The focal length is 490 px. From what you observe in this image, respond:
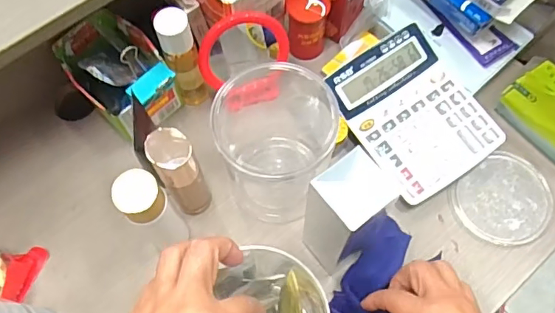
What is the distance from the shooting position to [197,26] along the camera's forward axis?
1.878ft

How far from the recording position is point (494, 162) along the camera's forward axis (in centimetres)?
57.3

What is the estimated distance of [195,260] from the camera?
33.3 centimetres

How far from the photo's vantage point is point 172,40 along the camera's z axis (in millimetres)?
495

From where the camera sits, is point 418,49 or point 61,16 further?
point 418,49

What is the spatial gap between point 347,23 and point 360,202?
320mm

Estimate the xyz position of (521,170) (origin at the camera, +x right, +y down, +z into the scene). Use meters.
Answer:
(0.284, 0.017, 0.575)

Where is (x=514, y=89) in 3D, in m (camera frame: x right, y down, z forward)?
(0.271, -0.076, 0.564)

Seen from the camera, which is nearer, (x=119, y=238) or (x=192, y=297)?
(x=192, y=297)

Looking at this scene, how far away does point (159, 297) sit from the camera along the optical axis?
1.077ft

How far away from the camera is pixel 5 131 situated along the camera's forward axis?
0.59 m

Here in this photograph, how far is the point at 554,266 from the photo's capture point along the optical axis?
4.317 feet

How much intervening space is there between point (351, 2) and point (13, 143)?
0.44 meters

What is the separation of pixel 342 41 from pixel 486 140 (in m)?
0.21

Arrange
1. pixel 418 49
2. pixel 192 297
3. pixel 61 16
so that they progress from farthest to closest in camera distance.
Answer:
pixel 418 49 > pixel 61 16 > pixel 192 297

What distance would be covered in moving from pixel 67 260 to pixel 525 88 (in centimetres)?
53.8

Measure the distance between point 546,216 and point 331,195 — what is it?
12.63 inches

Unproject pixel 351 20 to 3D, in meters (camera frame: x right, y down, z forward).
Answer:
(0.093, -0.170, 0.615)

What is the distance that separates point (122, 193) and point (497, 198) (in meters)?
0.41

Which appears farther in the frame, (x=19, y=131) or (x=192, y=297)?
(x=19, y=131)

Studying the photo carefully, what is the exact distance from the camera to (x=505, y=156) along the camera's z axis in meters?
0.58

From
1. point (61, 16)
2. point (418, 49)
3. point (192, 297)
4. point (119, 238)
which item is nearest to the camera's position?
point (192, 297)

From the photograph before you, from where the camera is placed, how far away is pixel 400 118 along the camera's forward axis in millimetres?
567
